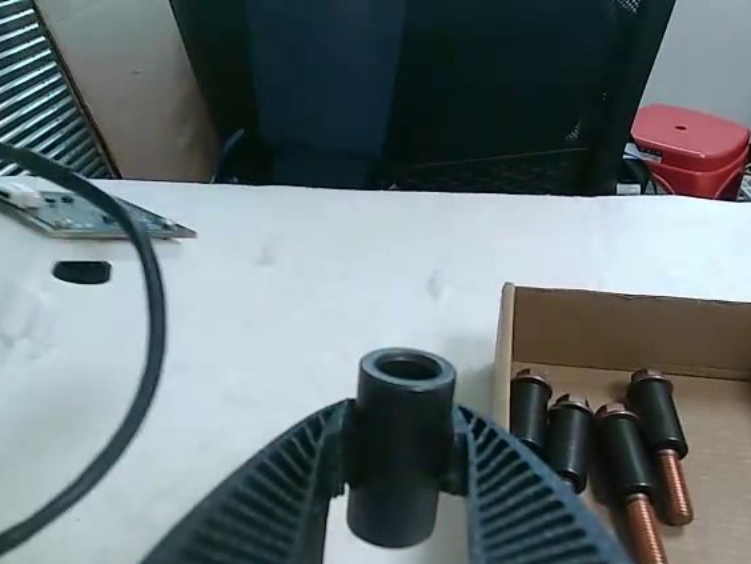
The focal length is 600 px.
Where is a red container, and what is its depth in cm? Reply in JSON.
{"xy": [689, 139], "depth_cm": 128.0}
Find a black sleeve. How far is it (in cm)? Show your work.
Position in the image: (402, 439)
Endpoints: (399, 348), (399, 548)
Span in the image = 548 - 348 = 200 px
Physical span ≈ 4.4 cm
Distance from the camera = focal length · physical span / span in the image = 600 · 4.4 / 200 = 13.2 cm
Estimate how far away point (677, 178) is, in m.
1.257
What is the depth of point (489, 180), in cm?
70.1
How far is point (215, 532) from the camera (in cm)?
9.0
